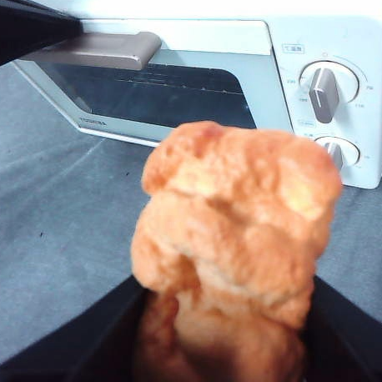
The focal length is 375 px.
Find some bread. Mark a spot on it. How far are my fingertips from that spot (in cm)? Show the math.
Where the fingertips would meet: at (223, 270), depth ~ 12.3 cm
Bread: at (231, 233), depth ~ 8.0 cm
Ahead = object depth - fingertip depth = 8.0 - 12.3 = -4.3 cm
Right of the fingertips ~ 0.1 cm
Down from the fingertips ~ -1.8 cm
Total distance = sqrt(ahead**2 + right**2 + down**2) = sqrt((-4.3)**2 + 0.1**2 + (-1.8)**2) = 4.7 cm
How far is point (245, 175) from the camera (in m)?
0.085
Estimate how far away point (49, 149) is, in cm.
52.5
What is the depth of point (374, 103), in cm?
23.3
